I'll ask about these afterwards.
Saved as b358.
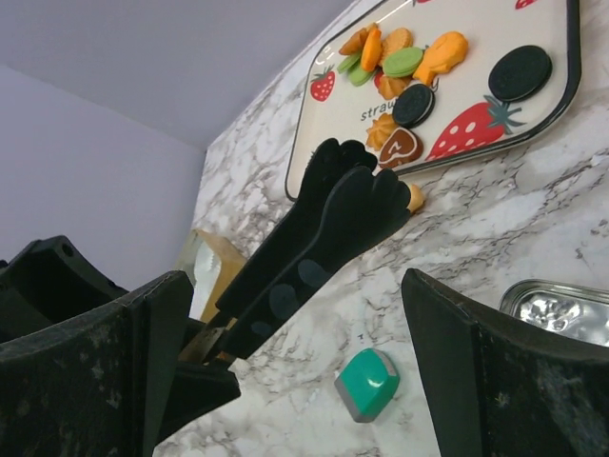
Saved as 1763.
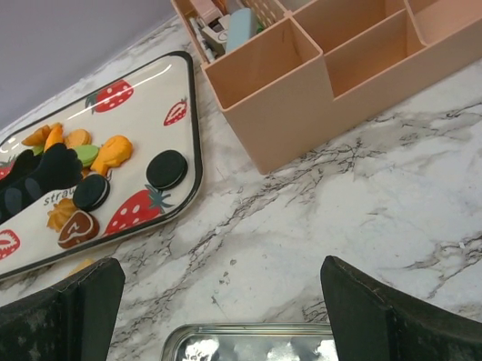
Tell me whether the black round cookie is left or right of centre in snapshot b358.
Right

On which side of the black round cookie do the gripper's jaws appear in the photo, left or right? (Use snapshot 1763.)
Right

